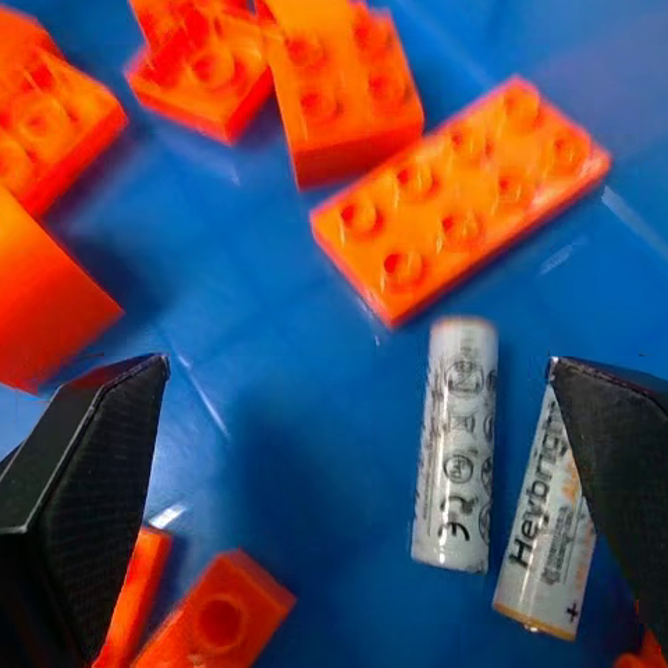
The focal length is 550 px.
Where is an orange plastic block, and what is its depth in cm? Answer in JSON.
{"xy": [459, 195], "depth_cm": 12.2}
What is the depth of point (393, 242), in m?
0.12
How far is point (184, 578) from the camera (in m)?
0.11
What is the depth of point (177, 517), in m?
0.11
